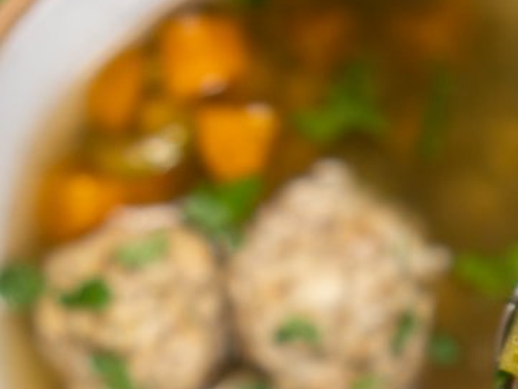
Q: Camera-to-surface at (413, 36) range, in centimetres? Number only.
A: 31.3
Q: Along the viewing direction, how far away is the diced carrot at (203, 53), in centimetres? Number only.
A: 30.7
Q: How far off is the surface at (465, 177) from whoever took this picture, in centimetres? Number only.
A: 31.5
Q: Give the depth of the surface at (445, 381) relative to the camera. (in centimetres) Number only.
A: 31.2
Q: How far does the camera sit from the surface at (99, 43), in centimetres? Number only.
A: 29.8
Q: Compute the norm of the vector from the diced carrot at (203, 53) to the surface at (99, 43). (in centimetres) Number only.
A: 2.1
